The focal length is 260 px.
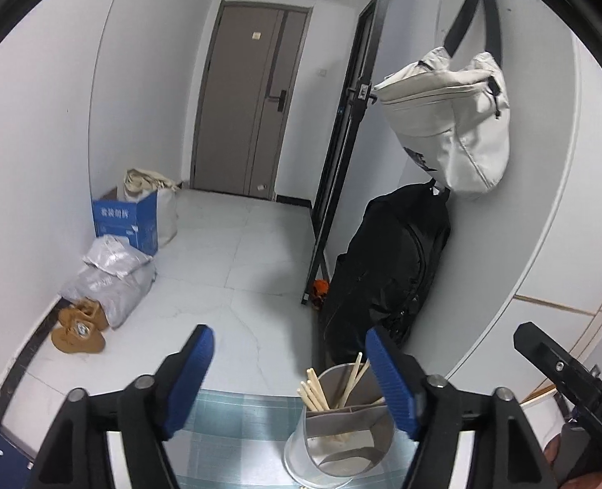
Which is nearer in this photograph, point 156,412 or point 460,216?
point 156,412

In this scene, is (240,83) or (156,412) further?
(240,83)

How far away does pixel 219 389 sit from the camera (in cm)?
74.3

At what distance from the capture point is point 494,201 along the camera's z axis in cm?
35.8

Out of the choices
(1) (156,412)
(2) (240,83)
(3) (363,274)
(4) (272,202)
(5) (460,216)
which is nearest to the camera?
(1) (156,412)

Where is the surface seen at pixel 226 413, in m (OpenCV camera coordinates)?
(-0.113, 0.258, 0.319)

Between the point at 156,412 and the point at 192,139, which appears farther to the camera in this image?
the point at 192,139

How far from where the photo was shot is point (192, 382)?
0.08 meters

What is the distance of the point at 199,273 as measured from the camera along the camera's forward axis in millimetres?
1284

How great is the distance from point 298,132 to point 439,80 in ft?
7.13

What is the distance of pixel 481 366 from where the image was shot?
1.291ft

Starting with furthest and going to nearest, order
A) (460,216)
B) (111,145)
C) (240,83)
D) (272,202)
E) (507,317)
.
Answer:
1. (272,202)
2. (240,83)
3. (111,145)
4. (460,216)
5. (507,317)

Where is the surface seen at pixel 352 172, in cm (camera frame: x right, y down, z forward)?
(26.7, -37.4, 127.0)

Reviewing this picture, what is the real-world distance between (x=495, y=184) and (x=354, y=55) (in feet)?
6.67

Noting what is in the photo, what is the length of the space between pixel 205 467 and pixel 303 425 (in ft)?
0.59

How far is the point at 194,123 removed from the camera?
81.94 inches

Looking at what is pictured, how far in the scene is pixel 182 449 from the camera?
24.3 centimetres

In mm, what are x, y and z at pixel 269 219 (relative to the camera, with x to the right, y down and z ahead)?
(-259, -202, 2090)

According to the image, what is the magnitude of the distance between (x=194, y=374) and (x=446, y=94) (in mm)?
387

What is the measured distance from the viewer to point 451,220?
48.3 cm

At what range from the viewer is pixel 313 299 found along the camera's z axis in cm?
121.9

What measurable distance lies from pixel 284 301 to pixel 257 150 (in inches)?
63.77

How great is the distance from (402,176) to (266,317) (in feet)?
2.66
